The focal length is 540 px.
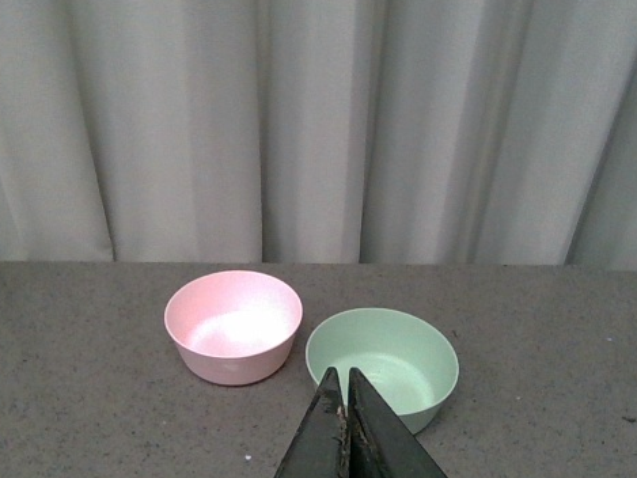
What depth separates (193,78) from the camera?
0.504m

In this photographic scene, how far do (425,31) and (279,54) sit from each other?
14.4 cm

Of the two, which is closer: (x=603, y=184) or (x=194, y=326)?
(x=194, y=326)

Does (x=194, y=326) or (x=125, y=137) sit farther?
(x=125, y=137)

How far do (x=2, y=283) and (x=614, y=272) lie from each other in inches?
27.27

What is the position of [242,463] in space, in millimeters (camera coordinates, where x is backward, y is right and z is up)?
(-386, -56, -165)

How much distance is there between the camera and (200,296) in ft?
1.667

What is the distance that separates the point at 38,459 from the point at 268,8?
435mm

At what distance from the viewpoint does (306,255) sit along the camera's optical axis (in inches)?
25.32

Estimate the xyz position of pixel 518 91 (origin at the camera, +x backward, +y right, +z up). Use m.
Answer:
(-0.595, 0.212, 0.157)

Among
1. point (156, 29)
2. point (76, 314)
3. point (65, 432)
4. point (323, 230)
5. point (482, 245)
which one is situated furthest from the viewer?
point (482, 245)

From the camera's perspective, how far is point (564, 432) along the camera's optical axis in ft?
1.408

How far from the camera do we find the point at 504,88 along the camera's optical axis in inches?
23.14

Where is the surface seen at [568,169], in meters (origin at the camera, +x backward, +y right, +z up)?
(-0.598, 0.267, 0.075)

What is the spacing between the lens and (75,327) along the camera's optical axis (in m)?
0.509

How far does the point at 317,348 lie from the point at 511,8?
37.6cm

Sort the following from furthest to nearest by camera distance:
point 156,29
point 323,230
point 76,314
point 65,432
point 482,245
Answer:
point 482,245 → point 323,230 → point 76,314 → point 156,29 → point 65,432

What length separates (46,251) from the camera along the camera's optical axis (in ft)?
1.979

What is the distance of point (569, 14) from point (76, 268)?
0.576 m

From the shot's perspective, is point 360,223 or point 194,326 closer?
point 194,326

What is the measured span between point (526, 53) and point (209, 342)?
0.432 metres

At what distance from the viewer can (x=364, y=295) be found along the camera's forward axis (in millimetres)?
580

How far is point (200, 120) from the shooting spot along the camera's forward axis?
52.7 cm
